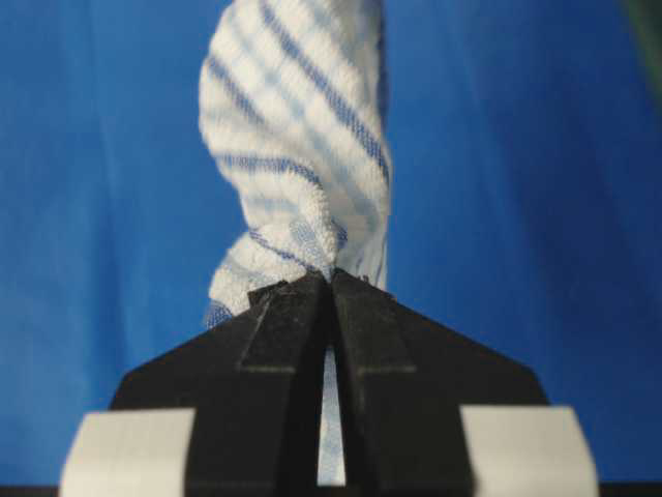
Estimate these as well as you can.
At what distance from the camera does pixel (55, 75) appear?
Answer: roughly 49.6 cm
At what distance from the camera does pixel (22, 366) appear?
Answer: roughly 42.9 cm
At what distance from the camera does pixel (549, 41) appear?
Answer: roughly 52.8 cm
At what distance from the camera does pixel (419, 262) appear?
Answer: roughly 47.2 cm
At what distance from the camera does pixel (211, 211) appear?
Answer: roughly 47.0 cm
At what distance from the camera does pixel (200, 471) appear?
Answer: roughly 7.7 cm
